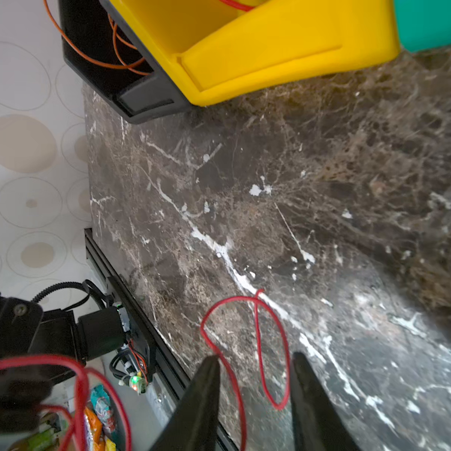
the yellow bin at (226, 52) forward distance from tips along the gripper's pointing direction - 77 mm
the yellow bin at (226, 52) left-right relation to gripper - Left
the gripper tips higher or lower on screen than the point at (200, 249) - Lower
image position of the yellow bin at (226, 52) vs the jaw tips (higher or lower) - Higher
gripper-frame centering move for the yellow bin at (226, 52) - 12 mm to the left, 101 mm up
